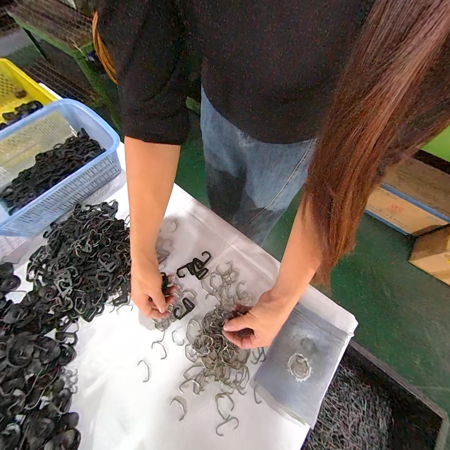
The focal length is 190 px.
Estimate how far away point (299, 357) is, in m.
0.34
